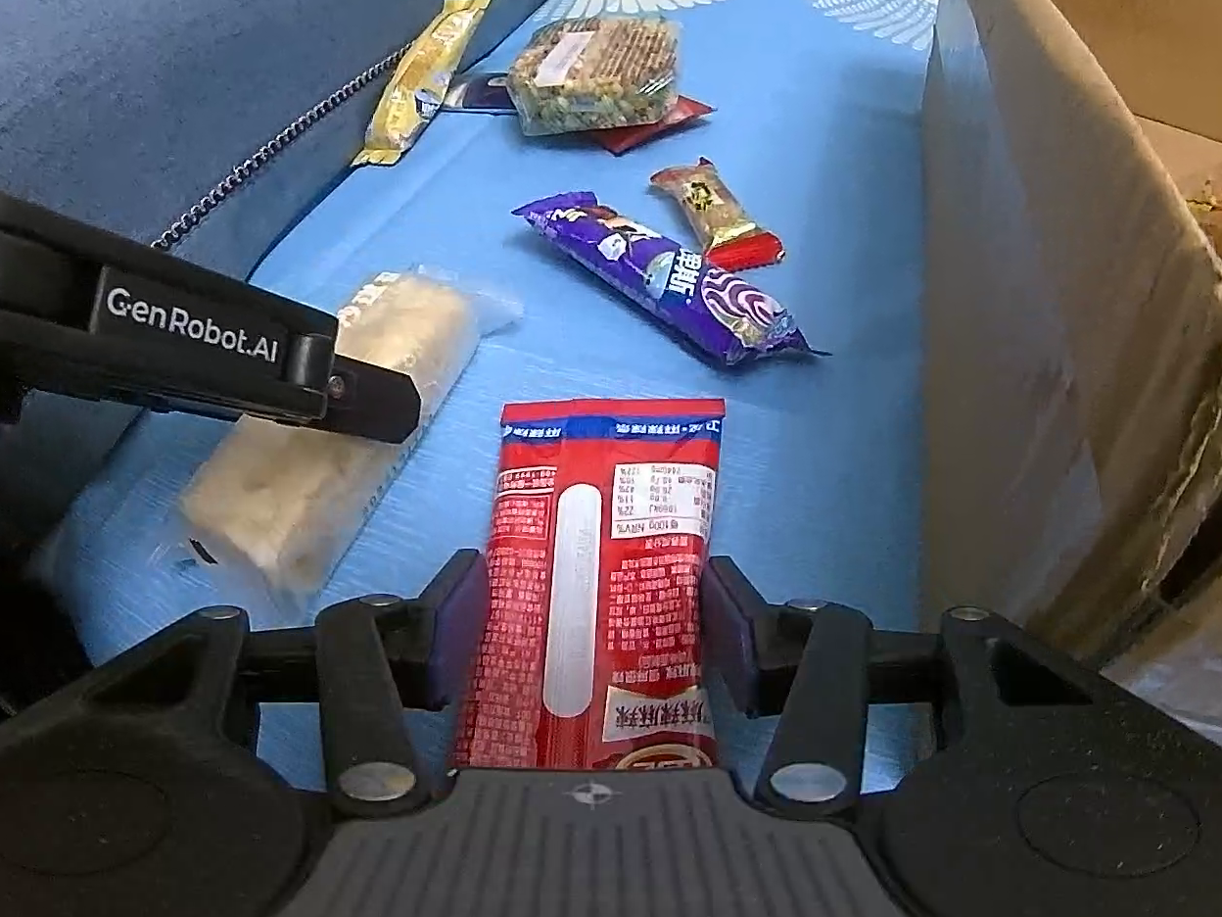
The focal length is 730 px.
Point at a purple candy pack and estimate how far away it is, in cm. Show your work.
Location: (728, 317)
Opposite edges: (648, 309), (689, 249)
Size in pixels = √((689 − 648)² + (309 − 249)²) = 73 px
Actual size ≈ 2.4 cm
Distance = focal length × actual size / size in pixels = 730 × 2.4 / 73 = 24.0 cm
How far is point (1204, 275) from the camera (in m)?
0.05
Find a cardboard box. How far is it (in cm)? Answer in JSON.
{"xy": [1158, 463], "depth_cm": 5.9}
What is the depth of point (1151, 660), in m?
0.07
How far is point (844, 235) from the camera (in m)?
0.28
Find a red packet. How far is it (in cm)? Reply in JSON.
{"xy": [685, 109], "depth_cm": 33.4}
